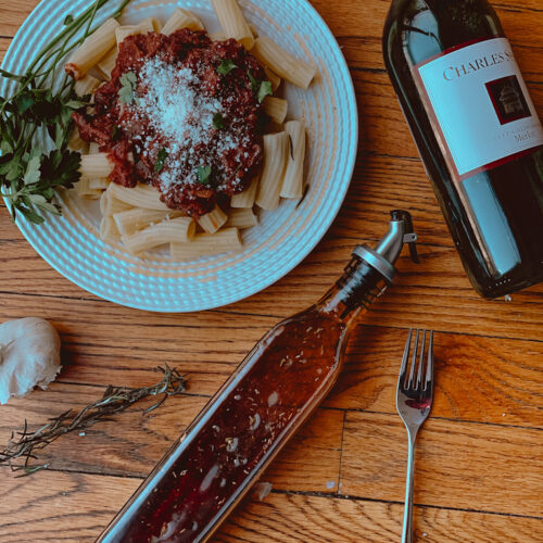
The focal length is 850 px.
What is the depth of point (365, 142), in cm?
61.6
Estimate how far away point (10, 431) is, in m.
0.62
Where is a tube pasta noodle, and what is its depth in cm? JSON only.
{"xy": [273, 169], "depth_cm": 59.1}
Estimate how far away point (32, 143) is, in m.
0.60
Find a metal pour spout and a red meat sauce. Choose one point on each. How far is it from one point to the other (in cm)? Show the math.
Metal pour spout: pixel (391, 245), depth ≈ 55.5 cm
Red meat sauce: pixel (179, 147), depth ≈ 56.8 cm
Gap in the image plane ≈ 15.4 cm
Depth gap = 56.8 − 55.5 = 1.3 cm
Distance = √(gap in the image plane² + depth gap²) = √(15.4² + 1.3²) = 15.5 cm
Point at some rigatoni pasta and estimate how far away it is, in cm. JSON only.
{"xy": [294, 161], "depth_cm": 59.0}
